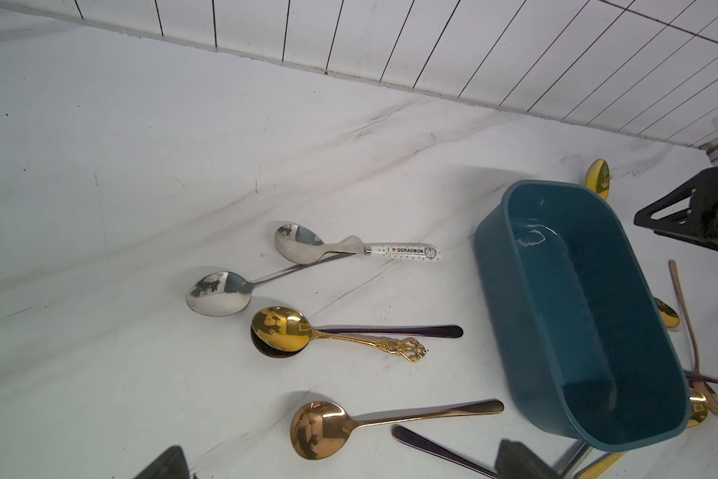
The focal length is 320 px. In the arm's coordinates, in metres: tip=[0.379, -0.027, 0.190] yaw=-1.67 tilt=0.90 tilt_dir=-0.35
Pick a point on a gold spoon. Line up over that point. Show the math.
Gold spoon: at (322, 427)
Spot straight below the gripper: (271, 432)
Error right in the picture ≈ 0.038 m
Error up in the picture ≈ 0.003 m
Picture right, in the arm's axes = (cos(yaw), sin(yaw)) = (cos(-1.67), sin(-1.67)) = (-0.099, -0.995)
Picture up, in the arm's axes = (-sin(yaw), cos(yaw)) = (0.995, -0.099)
Move = error right * picture right + error up * picture up = 0.038 * (-0.099, -0.995) + 0.003 * (0.995, -0.099) = (-0.001, -0.038) m
Target = tip + move = (0.379, -0.027) + (-0.001, -0.038) = (0.378, -0.065) m
Length of the move = sqrt((-0.001)^2 + (-0.038)^2) = 0.038 m
Already lined up (within 0.02 m)? 0.038 >= 0.02, so no
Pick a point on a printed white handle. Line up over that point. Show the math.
Printed white handle: at (423, 252)
Spot straight below the gripper: (271, 432)
Error right in the picture ≈ 0.143 m
Error up in the picture ≈ 0.159 m
Picture right, in the arm's axes = (cos(yaw), sin(yaw)) = (cos(-1.67), sin(-1.67)) = (-0.099, -0.995)
Picture up, in the arm's axes = (-sin(yaw), cos(yaw)) = (0.995, -0.099)
Move = error right * picture right + error up * picture up = 0.143 * (-0.099, -0.995) + 0.159 * (0.995, -0.099) = (0.144, -0.158) m
Target = tip + move = (0.379, -0.027) + (0.144, -0.158) = (0.523, -0.185) m
Length of the move = sqrt(0.144^2 + (-0.158)^2) = 0.214 m
Already lined up (within 0.02 m)? 0.214 >= 0.02, so no
